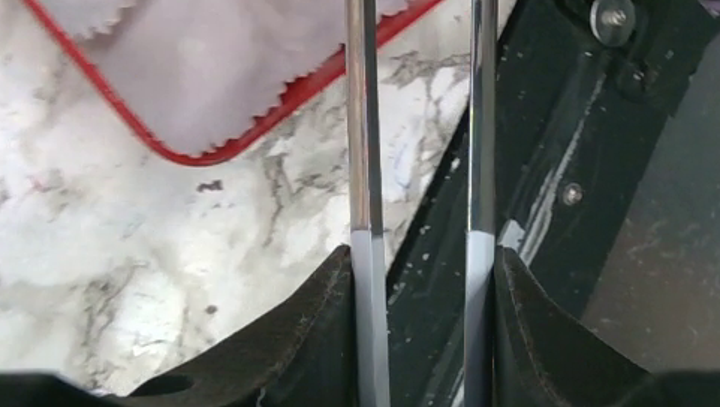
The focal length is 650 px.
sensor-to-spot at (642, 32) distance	33.4 cm.
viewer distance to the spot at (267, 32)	25.7 cm.
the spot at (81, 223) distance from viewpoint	26.3 cm.
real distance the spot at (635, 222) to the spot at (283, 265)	21.2 cm.
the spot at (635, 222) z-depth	37.1 cm.
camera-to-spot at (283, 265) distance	29.7 cm.
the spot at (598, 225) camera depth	35.9 cm.
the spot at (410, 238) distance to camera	31.8 cm.
